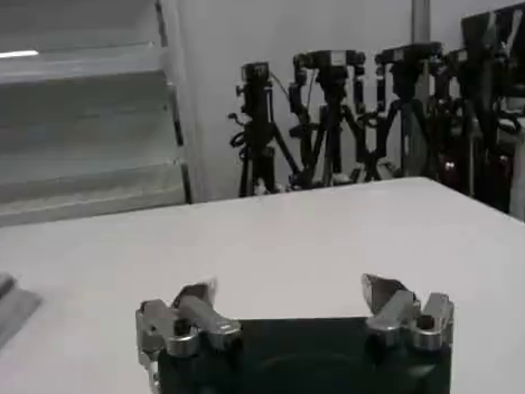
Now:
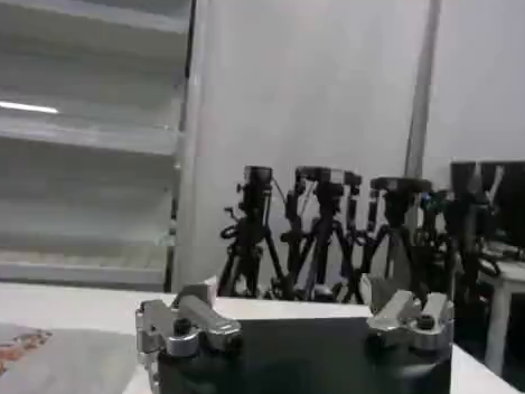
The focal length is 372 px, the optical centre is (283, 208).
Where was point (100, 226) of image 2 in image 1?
[111, 158]
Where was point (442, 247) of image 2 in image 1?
[458, 113]
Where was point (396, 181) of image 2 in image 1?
[403, 51]
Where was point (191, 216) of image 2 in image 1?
[196, 131]
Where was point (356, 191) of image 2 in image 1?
[361, 71]
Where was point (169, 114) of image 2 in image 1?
[149, 28]
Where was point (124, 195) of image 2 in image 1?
[125, 122]
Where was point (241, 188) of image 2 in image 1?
[240, 91]
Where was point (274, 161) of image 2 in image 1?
[269, 56]
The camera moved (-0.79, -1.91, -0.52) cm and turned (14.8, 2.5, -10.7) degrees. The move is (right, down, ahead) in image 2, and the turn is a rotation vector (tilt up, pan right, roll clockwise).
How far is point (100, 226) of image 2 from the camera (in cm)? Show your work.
Same point in image 1: (111, 158)
Lens distortion: small
With the camera's turn undone = (111, 158) rotated by (-14.8, -2.5, 10.7) degrees = (97, 221)
Disparity in y = 221 − 226 = -5 px, too small to triangulate
Depth ≈ 135.1 cm
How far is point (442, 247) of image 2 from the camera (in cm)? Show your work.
Same point in image 1: (458, 113)
Lens distortion: small
With the camera's turn undone = (458, 113) rotated by (-14.8, -2.5, 10.7) degrees = (440, 242)
Disparity in y = 242 − 247 = -5 px, too small to triangulate
Depth ≈ 143.7 cm
